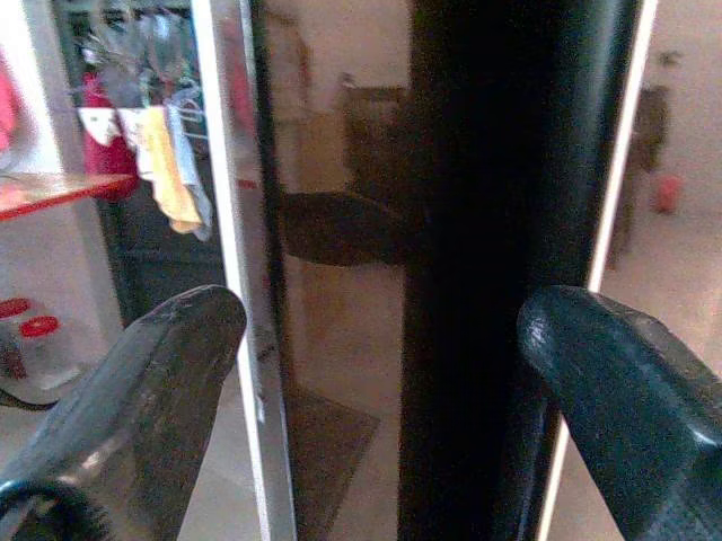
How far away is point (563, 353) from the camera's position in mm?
81

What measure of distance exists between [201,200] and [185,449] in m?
1.009

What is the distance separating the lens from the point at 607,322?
7.1 centimetres

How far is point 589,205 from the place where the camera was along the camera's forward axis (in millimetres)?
93

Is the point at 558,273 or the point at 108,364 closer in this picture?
the point at 108,364

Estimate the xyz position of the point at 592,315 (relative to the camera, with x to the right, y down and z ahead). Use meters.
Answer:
(0.039, 0.008, 0.075)

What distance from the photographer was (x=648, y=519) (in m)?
0.060

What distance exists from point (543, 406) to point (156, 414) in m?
0.081

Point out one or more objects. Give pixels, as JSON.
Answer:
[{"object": "door", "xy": [498, 225]}]

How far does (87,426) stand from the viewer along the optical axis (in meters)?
0.054

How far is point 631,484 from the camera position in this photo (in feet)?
0.210

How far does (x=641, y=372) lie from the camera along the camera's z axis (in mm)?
64

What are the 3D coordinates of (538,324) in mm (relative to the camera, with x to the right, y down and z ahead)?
(35, 12, 89)

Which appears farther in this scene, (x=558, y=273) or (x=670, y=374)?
(x=558, y=273)

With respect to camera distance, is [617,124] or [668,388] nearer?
[668,388]

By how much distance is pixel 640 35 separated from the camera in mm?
85

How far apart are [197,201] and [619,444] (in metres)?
1.035
